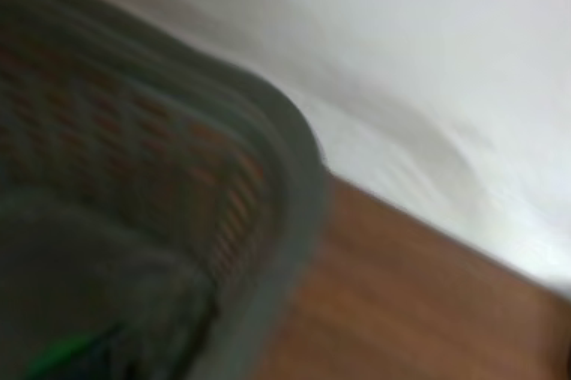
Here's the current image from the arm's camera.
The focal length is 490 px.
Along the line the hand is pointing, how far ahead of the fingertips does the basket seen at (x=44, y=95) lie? 0.233 m
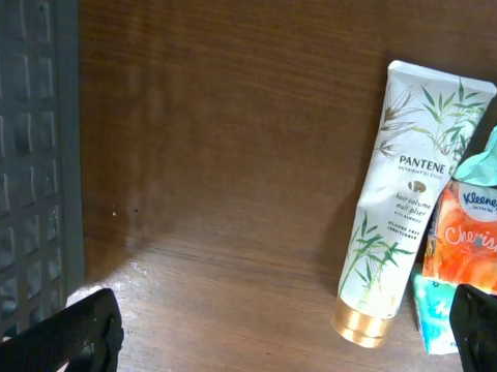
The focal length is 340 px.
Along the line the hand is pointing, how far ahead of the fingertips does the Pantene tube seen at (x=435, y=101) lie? 0.166 m
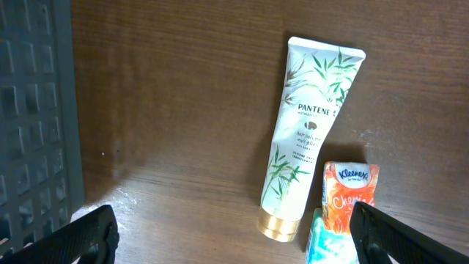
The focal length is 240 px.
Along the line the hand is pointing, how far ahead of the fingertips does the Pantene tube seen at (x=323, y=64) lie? 0.169 m
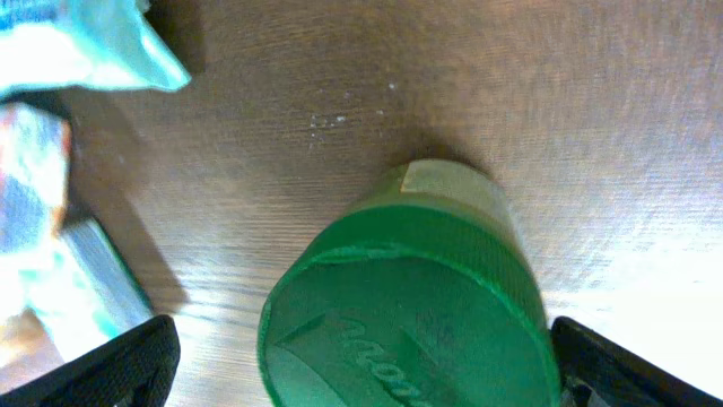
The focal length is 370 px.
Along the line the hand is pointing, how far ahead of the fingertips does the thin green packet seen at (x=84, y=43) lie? 0.076 m
